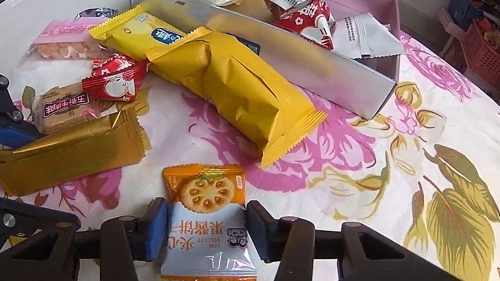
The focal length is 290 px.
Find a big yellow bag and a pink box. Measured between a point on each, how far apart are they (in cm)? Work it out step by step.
Big yellow bag: at (207, 61), depth ≈ 18.1 cm
Pink box: at (359, 86), depth ≈ 19.7 cm
Difference across the image ≈ 11.6 cm
Depth difference = 19.7 - 18.1 = 1.6 cm
Distance = √(difference across the image² + depth difference²) = √(11.6² + 1.6²) = 11.7 cm
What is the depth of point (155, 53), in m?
0.190
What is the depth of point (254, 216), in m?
0.126
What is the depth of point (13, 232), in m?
0.112
